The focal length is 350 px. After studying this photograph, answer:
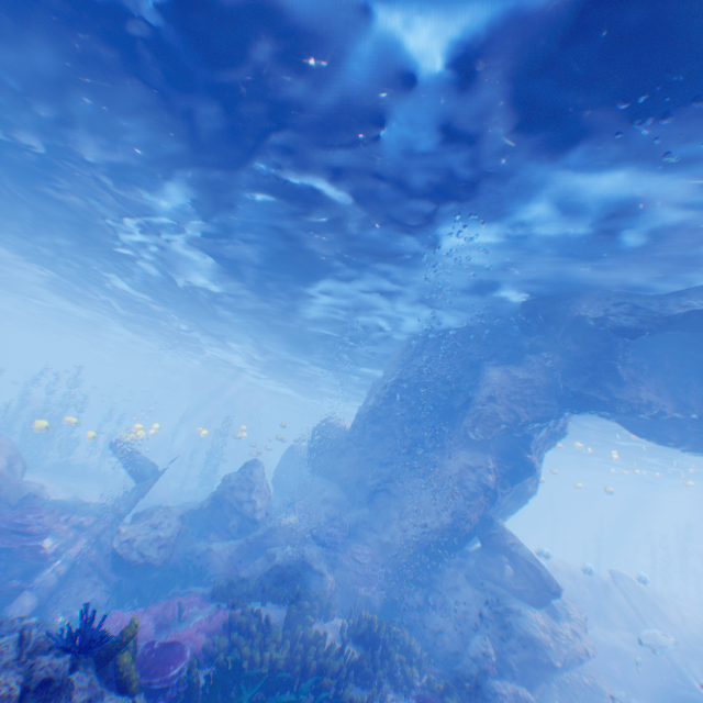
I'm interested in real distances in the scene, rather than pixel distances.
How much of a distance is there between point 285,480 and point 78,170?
20133 mm

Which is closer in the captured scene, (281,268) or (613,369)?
(613,369)

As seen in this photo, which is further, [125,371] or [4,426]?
[125,371]

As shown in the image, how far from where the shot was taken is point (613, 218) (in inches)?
316

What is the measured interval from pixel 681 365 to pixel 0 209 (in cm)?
2687

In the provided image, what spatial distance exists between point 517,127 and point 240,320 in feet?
61.1

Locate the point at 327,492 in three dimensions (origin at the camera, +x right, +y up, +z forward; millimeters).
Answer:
(-1263, -7548, 18797)

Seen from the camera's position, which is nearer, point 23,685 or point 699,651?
point 23,685

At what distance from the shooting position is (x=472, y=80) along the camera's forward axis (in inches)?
238

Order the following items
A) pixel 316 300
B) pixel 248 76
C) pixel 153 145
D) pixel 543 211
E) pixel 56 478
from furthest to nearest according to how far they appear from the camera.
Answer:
pixel 56 478 → pixel 316 300 → pixel 153 145 → pixel 543 211 → pixel 248 76

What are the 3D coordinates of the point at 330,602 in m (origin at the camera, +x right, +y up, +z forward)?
(-0.64, -7.55, 10.58)

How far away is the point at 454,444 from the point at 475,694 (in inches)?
296

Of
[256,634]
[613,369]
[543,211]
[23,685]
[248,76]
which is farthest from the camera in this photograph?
[613,369]

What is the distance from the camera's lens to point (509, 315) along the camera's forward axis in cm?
1341

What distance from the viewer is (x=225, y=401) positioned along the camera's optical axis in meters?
48.7

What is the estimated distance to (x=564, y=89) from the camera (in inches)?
230

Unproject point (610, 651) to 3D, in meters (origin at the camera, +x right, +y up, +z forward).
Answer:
(12.79, -14.85, 17.38)

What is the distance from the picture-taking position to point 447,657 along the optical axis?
36.4 ft

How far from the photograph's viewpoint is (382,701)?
26.1ft

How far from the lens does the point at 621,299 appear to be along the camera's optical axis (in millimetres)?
10102

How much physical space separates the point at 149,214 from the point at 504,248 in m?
12.1

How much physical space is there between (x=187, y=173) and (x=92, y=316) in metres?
28.6

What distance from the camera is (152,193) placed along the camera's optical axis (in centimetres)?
1146
